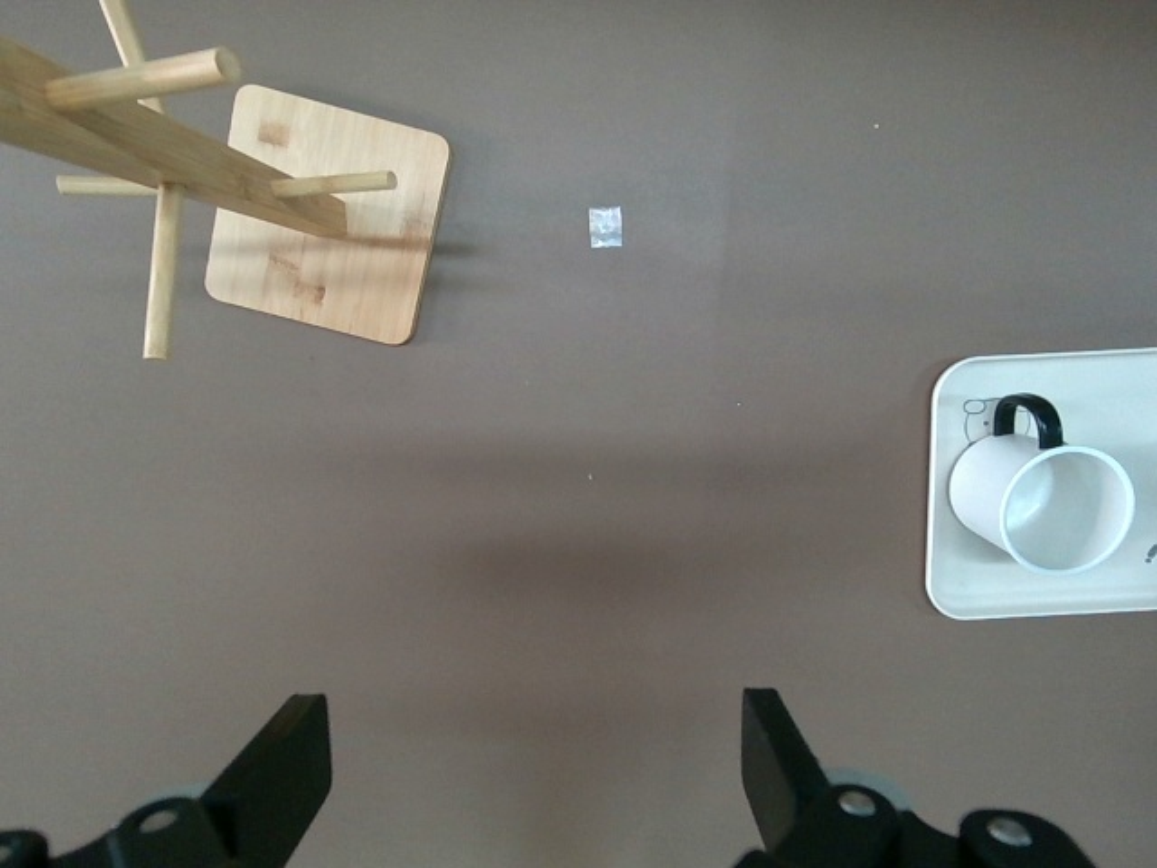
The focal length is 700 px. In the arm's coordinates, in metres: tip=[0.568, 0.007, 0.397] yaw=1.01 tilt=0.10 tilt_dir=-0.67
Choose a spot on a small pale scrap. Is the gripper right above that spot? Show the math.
Small pale scrap: pixel (608, 226)
Where the gripper would land: (576, 423)
Gap right in the image ≈ 0.027 m
Gap up in the image ≈ 0.152 m
Image right, in the arm's axes = (cos(yaw), sin(yaw)) = (cos(1.01), sin(1.01)) = (0.532, 0.847)
Image up, in the arm's axes = (-sin(yaw), cos(yaw)) = (-0.847, 0.532)
Move = gap right * image right + gap up * image up = 0.027 * (0.532, 0.847) + 0.152 * (-0.847, 0.532) = (-0.114, 0.104) m
Goal = tip + move = (0.568, 0.007) + (-0.114, 0.104) = (0.454, 0.111) m
Distance to move = sqrt((-0.114)^2 + 0.104^2) = 0.154 m
Lined up (within 0.02 m)? 0.154 >= 0.02, so no
